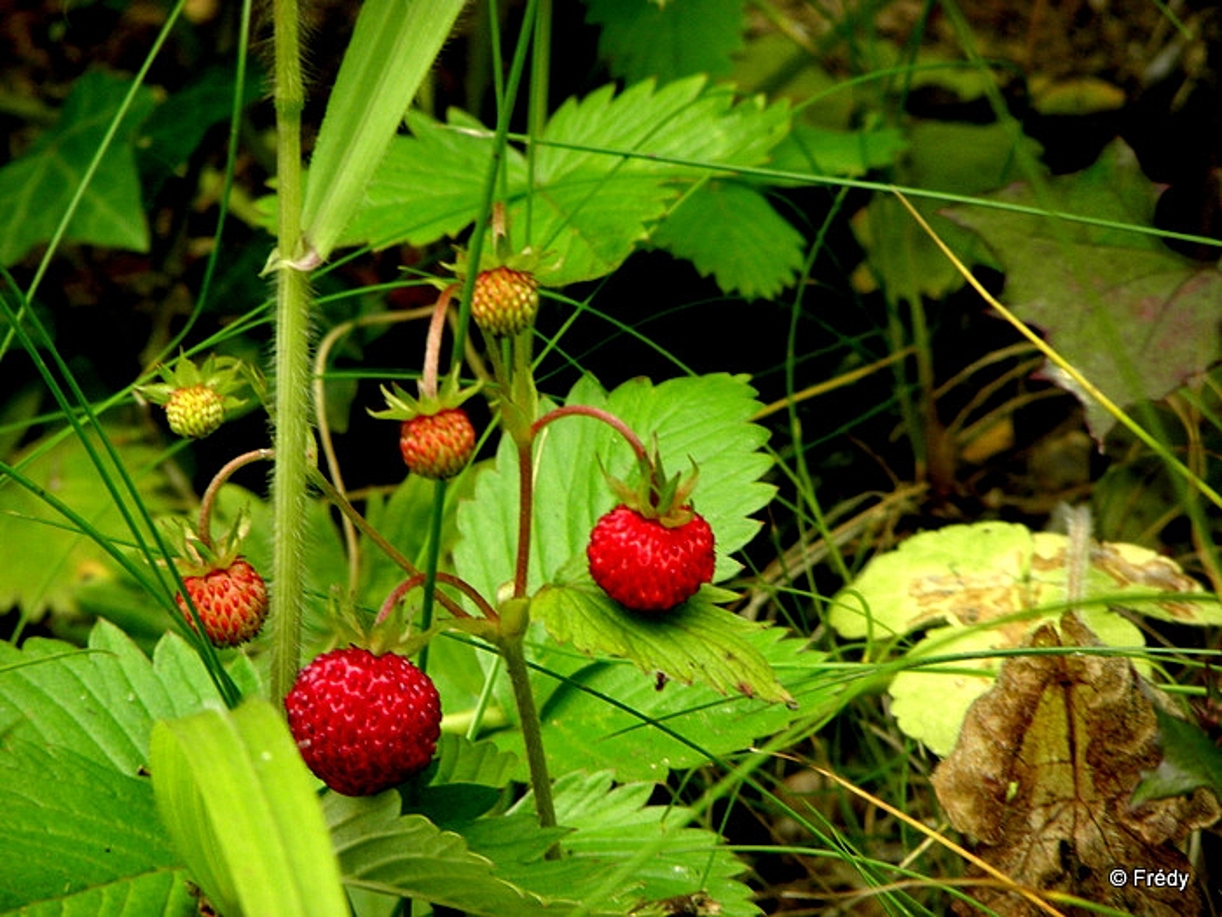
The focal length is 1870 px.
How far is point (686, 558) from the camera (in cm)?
15.9
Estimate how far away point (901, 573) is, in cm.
22.7
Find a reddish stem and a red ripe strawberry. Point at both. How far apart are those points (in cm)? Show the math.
Reddish stem: at (449, 606), depth ≈ 16.3 cm
Red ripe strawberry: at (363, 720), depth ≈ 15.1 cm
Gap in the image plane ≈ 1.0 cm
Depth gap = 16.3 - 15.1 = 1.2 cm
Straight-line distance = √(gap in the image plane² + depth gap²) = √(1.0² + 1.2²) = 1.6 cm
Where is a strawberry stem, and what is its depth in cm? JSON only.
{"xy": [529, 729], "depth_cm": 16.5}
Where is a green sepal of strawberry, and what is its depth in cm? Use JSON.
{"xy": [201, 393], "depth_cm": 17.1}
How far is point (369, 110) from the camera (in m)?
0.16
